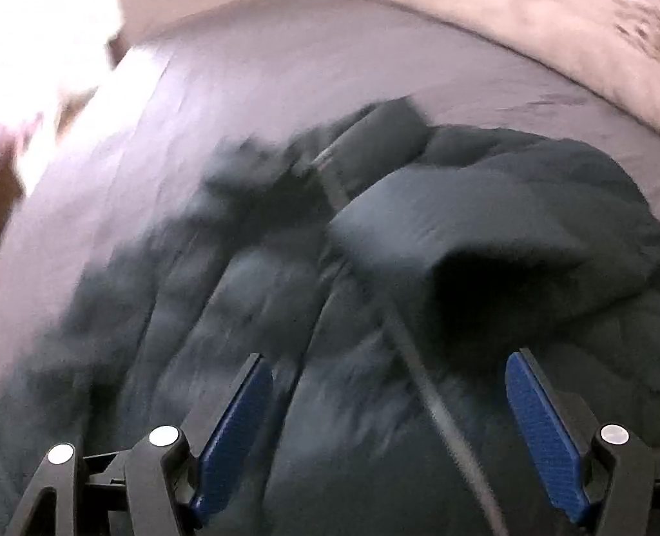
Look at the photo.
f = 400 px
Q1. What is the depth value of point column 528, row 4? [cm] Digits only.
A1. 58.5

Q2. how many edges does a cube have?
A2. A cube has 12 edges.

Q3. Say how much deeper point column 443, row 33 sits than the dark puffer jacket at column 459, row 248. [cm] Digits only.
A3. 53.1

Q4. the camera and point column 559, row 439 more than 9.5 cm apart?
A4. no

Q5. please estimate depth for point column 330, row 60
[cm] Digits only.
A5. 68.6

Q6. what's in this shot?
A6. A wrist-camera view of two gripper fingers with blue pads above a dark, puffy garment lying on a flat, greyish-purple surface.

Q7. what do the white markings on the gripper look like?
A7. They're plain white round dots.

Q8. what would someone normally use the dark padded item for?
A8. It's normally worn to keep warm in cold weather.

